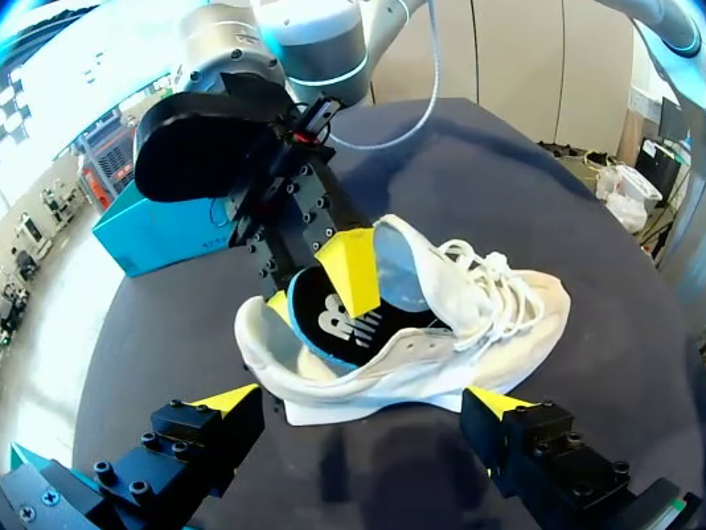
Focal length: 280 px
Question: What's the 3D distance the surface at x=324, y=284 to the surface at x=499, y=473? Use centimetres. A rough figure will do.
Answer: Roughly 13 cm

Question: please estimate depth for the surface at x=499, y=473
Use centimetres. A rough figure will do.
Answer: Roughly 6 cm

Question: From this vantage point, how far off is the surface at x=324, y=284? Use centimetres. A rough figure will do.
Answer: Roughly 16 cm

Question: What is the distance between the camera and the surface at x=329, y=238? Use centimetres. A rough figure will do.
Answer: Roughly 13 cm

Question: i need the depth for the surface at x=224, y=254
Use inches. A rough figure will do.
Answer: Roughly 17 in

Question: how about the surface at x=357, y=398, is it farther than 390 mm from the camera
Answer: No

